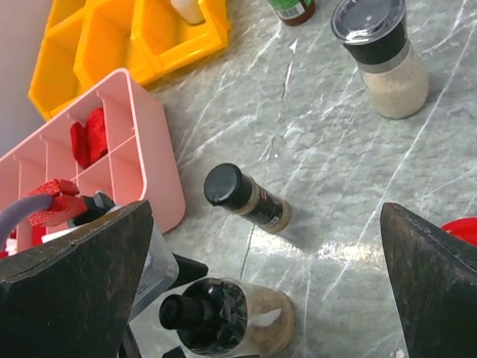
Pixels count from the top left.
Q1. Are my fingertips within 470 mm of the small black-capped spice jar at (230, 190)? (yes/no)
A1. yes

